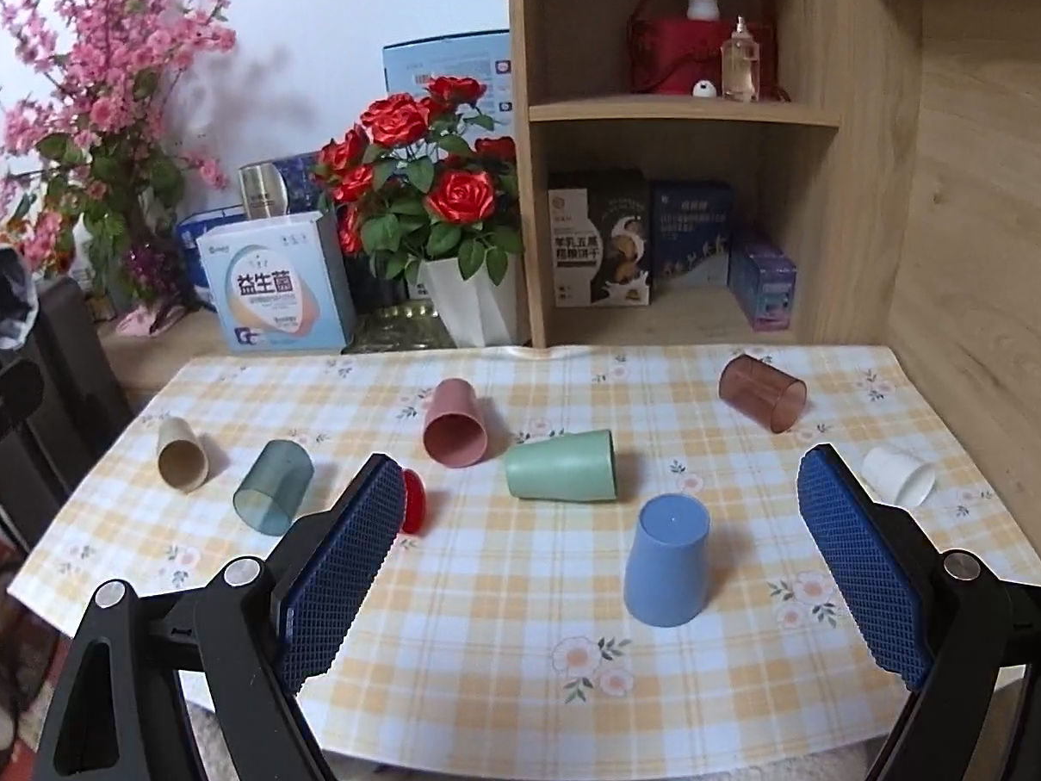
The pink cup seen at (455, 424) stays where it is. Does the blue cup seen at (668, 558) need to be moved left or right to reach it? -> Left.
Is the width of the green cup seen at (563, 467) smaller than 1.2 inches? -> Nope.
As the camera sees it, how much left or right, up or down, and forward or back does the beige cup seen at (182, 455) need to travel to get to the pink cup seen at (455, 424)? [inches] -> Right: 14.3 inches / up: 2.0 inches / forward: 3.1 inches.
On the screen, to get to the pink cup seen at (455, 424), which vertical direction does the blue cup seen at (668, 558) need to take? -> Up.
